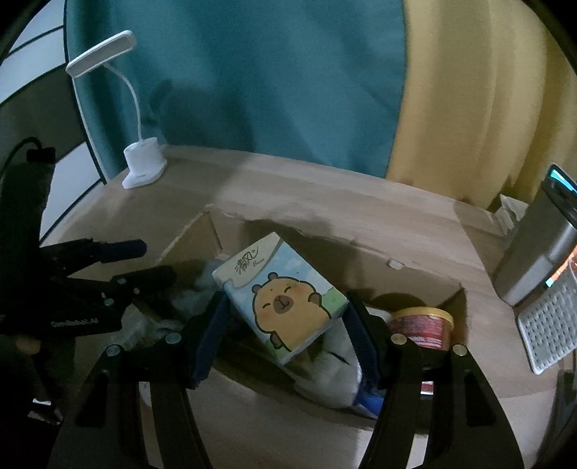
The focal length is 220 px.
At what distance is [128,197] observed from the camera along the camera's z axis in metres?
0.374

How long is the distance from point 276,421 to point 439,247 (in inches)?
11.46

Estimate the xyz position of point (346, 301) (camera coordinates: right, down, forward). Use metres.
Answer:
(0.030, 0.033, 0.104)

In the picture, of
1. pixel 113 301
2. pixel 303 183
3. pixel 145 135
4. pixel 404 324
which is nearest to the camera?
pixel 113 301

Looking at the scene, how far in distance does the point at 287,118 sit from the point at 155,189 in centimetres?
29.3

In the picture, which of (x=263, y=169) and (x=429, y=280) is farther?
(x=263, y=169)

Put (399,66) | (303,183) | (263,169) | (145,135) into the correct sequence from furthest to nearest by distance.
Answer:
(145,135)
(263,169)
(303,183)
(399,66)

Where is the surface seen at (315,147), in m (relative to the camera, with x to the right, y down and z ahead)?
(0.056, -0.169, 0.398)

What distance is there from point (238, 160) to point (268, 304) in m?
0.402

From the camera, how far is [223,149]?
48.8 cm

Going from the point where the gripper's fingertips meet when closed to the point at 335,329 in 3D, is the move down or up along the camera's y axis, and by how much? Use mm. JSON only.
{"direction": "down", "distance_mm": 39}

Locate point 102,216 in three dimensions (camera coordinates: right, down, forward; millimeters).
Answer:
(-375, -39, 338)

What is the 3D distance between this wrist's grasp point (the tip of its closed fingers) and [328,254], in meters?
0.072

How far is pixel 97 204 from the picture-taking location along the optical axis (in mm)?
371

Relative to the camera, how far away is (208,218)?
22.1 centimetres

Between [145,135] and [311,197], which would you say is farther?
[145,135]

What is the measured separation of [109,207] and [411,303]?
0.538m

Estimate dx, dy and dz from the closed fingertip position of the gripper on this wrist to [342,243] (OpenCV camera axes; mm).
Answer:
(45, -30, 48)

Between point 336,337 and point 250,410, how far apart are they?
99 millimetres

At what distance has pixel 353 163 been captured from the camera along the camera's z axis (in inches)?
15.60

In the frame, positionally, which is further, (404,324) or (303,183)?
(303,183)

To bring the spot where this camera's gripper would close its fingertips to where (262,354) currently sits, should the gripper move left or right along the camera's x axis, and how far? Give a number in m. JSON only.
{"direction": "left", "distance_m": 0.020}

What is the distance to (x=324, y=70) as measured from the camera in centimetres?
27.4

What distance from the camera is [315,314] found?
100 millimetres

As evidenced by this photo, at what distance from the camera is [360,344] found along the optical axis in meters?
0.084

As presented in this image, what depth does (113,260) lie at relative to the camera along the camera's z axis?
0.564ft

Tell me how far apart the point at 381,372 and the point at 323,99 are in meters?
0.376
